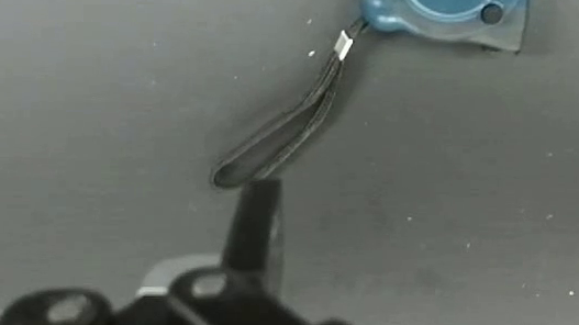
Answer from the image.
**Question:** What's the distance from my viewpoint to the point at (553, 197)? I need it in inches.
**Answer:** Roughly 13.5 in

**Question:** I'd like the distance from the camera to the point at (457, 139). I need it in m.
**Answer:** Roughly 0.337 m

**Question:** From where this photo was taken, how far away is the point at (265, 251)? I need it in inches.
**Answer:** Roughly 5.1 in

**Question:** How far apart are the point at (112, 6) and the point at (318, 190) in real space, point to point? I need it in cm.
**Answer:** Roughly 11.5 cm

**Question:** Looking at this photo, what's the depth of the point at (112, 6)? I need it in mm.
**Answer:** Roughly 331 mm

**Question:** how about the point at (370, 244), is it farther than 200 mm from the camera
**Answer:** Yep

